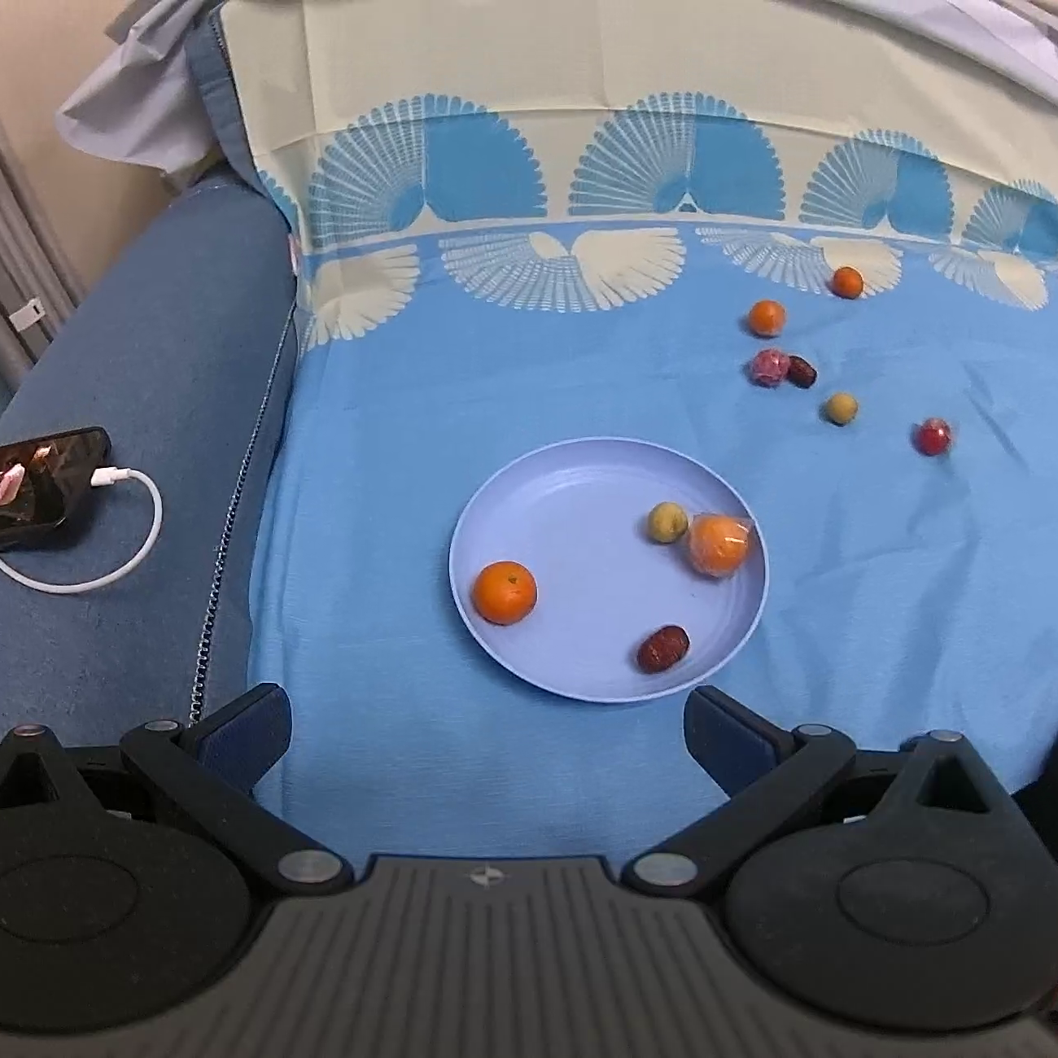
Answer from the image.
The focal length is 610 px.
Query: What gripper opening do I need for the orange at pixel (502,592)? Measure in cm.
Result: 3.8
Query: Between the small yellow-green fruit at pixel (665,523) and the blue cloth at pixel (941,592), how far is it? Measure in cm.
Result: 20.6
